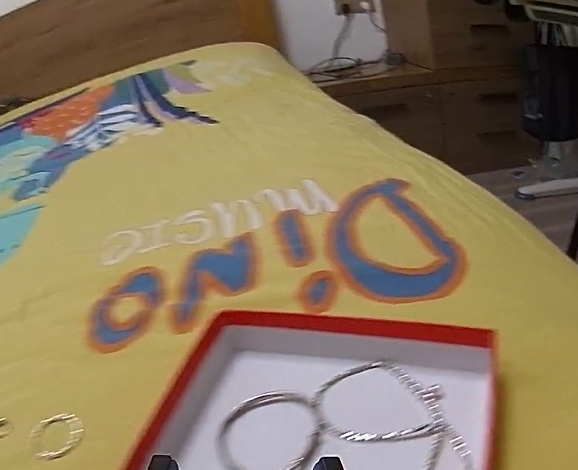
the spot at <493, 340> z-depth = 11.2 inches
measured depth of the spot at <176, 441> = 11.5 inches
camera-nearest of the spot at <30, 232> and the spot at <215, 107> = The spot at <30, 232>
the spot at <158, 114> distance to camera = 47.4 inches
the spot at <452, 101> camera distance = 65.0 inches
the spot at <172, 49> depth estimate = 66.7 inches
